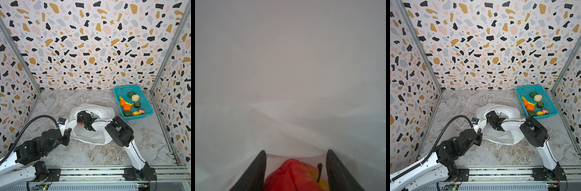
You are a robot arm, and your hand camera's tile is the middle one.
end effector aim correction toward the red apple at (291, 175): Left by 0.3 centimetres / down by 0.1 centimetres
